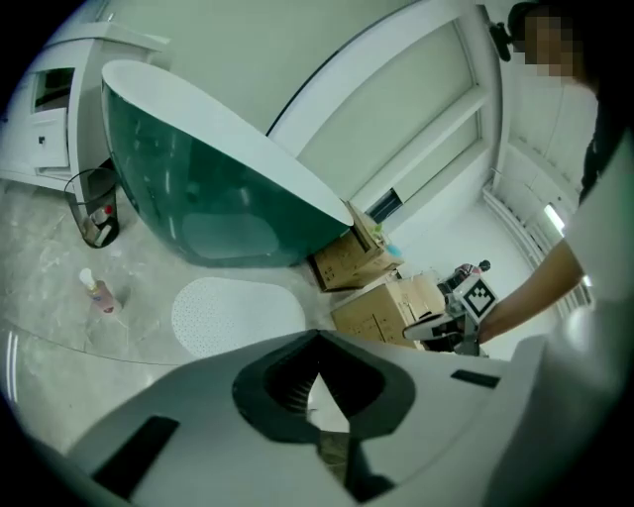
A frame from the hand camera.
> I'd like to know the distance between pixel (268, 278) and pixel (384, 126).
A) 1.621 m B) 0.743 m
A) 1.621 m
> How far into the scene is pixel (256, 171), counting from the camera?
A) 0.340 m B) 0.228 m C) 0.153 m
A) 0.340 m
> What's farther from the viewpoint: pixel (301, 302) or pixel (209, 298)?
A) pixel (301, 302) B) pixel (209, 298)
A) pixel (301, 302)
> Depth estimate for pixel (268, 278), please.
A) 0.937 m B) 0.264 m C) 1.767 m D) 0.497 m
A) 0.937 m
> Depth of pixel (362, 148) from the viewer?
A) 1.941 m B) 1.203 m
B) 1.203 m
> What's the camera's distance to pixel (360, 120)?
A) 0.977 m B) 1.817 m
A) 0.977 m
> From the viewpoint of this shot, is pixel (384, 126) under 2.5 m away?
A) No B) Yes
B) Yes
